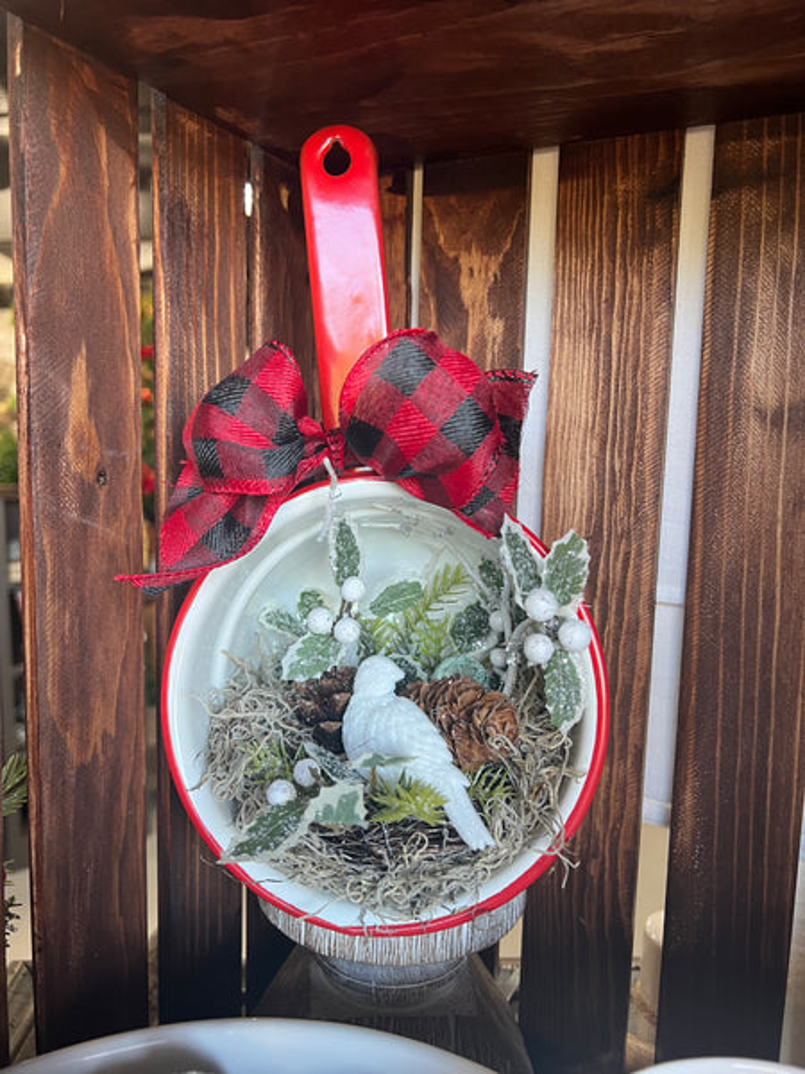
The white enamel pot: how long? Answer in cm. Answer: Approx. 32.3 cm.
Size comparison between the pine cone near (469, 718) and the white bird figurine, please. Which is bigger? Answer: The white bird figurine.
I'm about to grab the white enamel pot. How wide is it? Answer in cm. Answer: Approx. 17.4 cm.
